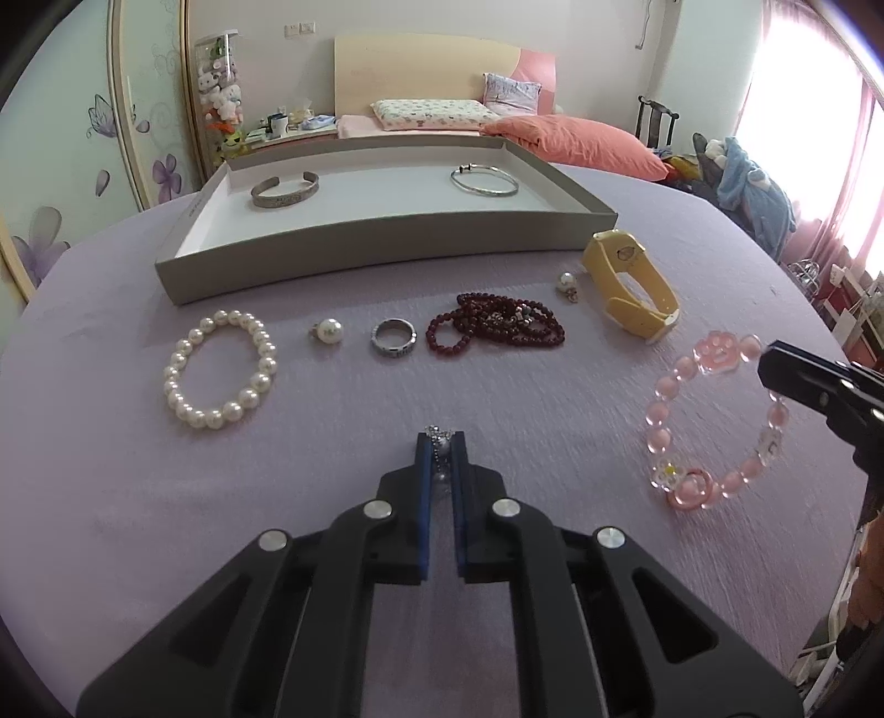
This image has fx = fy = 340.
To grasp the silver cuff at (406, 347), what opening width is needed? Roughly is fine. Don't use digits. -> One inch
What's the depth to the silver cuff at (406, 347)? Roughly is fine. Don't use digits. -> Six inches
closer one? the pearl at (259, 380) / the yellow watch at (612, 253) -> The pearl
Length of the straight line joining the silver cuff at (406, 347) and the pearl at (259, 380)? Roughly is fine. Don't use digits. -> Three inches
